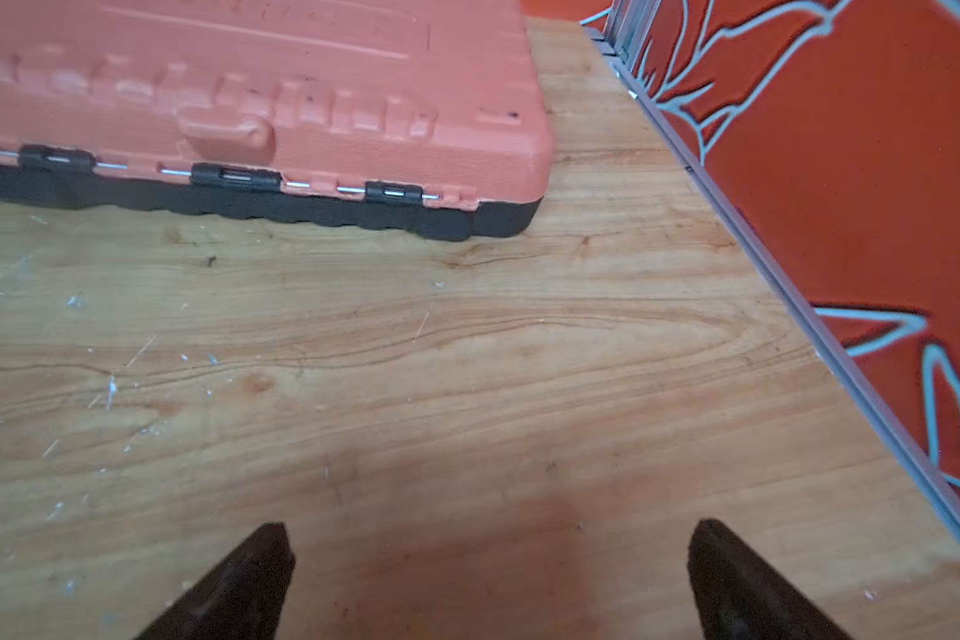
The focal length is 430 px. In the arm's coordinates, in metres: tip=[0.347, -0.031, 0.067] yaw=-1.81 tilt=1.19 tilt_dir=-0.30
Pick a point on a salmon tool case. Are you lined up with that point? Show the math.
Salmon tool case: pixel (183, 70)
Going straight down, the gripper lands at: (468, 590)
Error right in the image: about -0.129 m
Error up in the image: about 0.152 m
Image right, in the arm's axes = (cos(yaw), sin(yaw)) = (cos(-1.81), sin(-1.81)) = (-0.237, -0.972)
Image up, in the arm's axes = (-sin(yaw), cos(yaw)) = (0.972, -0.237)
Move = error right * image right + error up * image up = -0.129 * (-0.237, -0.972) + 0.152 * (0.972, -0.237) = (0.178, 0.089) m
New position = tip + move = (0.347, -0.031) + (0.178, 0.089) = (0.525, 0.058) m
Distance to move = sqrt(0.178^2 + 0.089^2) = 0.199 m
Lined up (within 0.02 m)? 0.199 >= 0.02, so no
